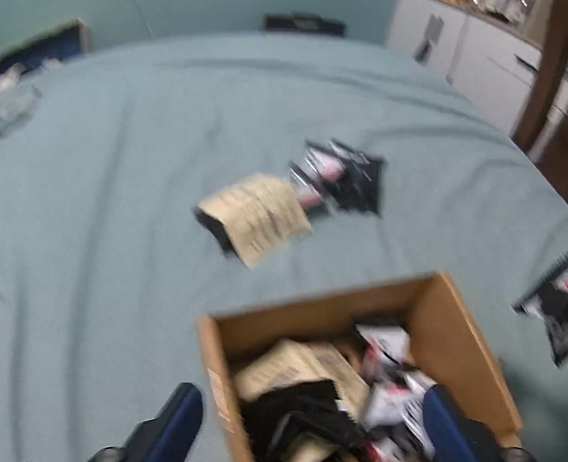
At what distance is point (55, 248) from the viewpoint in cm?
28.1

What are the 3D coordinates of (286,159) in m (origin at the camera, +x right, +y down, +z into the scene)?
(0.002, -0.089, 0.407)

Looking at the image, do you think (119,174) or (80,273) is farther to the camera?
(119,174)

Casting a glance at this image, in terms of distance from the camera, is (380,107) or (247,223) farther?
(380,107)

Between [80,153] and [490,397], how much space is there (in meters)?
0.52

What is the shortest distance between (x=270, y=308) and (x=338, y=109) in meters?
0.43

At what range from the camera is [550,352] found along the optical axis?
25.8 cm

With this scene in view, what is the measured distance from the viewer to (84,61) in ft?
2.30

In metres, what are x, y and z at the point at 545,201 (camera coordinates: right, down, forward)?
(0.454, -0.078, 0.462)

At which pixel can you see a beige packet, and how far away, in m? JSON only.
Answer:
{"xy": [258, 216], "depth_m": 0.299}

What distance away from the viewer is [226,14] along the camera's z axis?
145.4cm

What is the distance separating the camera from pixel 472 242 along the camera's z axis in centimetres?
35.4

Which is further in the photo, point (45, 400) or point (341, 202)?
point (341, 202)

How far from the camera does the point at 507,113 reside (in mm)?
1068

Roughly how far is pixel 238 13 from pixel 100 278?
167.7cm

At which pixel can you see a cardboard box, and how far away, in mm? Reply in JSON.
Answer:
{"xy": [458, 338], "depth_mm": 202}

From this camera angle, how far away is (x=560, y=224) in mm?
423

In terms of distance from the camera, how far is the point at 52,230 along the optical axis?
0.976ft

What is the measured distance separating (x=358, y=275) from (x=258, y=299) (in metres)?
0.10
